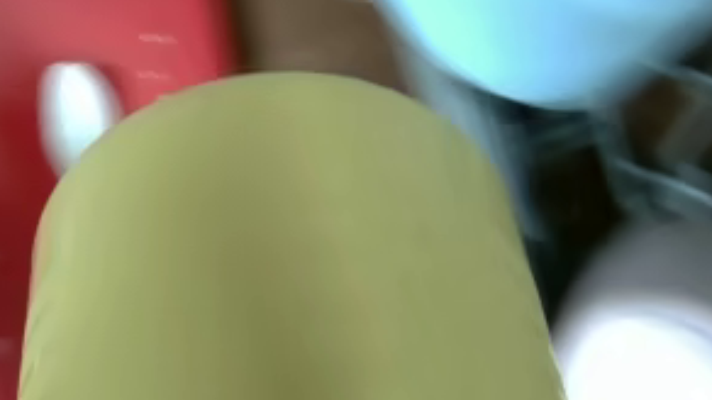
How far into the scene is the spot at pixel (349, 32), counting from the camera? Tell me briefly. Somewhere near 13.6 inches.
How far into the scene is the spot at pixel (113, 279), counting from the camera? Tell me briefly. Somewhere near 3.1 inches.
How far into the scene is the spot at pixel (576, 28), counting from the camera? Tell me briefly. Somewhere near 8.2 inches.
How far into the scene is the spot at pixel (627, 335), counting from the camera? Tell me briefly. Somewhere near 8.7 inches.
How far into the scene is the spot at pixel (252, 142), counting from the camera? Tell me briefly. Somewhere near 3.5 inches.
